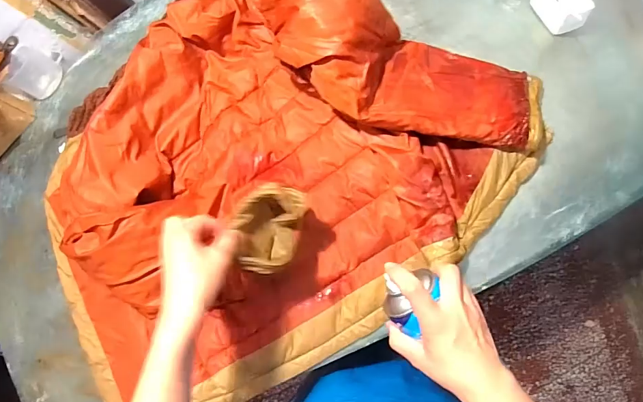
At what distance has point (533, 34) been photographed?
0.602m

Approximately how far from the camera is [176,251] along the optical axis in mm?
403

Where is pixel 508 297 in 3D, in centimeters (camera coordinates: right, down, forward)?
(61.9, 29.8, 125.9)

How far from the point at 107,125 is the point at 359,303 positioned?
1.478 feet

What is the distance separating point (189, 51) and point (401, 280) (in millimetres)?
493

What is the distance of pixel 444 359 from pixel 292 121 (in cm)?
39.6

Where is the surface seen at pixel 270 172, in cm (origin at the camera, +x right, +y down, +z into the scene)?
(-7.2, -4.2, 60.3)

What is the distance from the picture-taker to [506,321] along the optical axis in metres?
1.247

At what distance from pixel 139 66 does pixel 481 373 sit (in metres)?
0.615

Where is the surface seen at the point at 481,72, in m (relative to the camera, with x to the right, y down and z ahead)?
(0.232, -0.193, 0.566)

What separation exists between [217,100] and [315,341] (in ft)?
1.298

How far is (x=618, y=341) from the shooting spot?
116.7 cm

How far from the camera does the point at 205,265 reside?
1.299ft

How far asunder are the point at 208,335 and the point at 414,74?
0.466 m

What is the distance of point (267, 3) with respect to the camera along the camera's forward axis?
544 mm

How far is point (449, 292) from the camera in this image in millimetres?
379

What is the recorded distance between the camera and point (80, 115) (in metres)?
0.679

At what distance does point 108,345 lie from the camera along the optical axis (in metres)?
0.603
